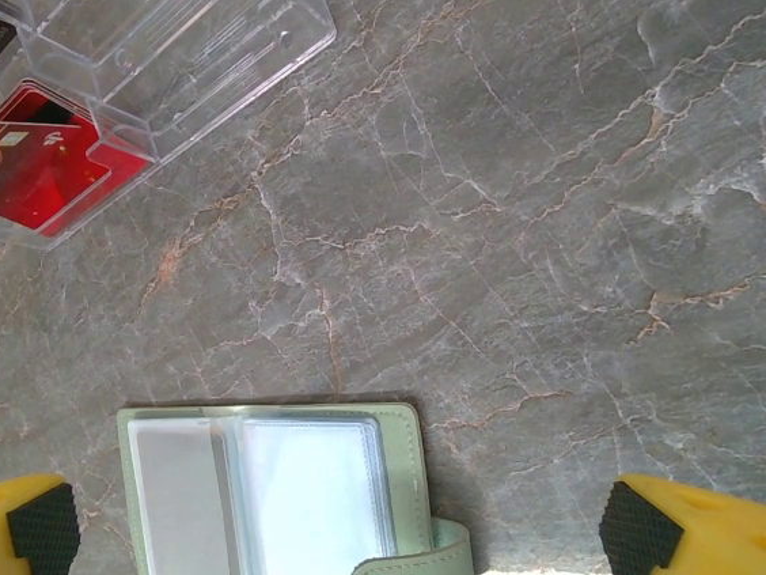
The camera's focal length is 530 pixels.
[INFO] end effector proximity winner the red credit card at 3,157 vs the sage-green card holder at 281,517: the sage-green card holder
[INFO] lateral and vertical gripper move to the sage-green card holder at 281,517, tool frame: left: 2.2 cm; down: 9.7 cm
